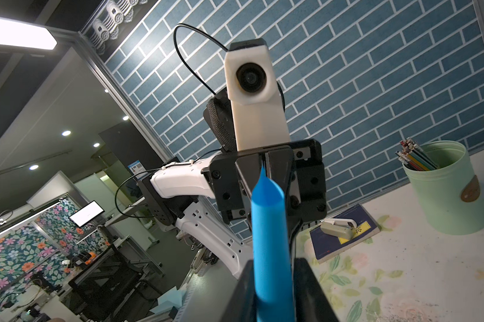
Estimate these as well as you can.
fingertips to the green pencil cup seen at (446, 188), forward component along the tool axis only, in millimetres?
about 245 millimetres
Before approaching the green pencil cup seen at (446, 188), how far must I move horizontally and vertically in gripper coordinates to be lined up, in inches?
right 13.0 inches and down 5.1 inches
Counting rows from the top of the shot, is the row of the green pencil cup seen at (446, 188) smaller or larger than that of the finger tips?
smaller
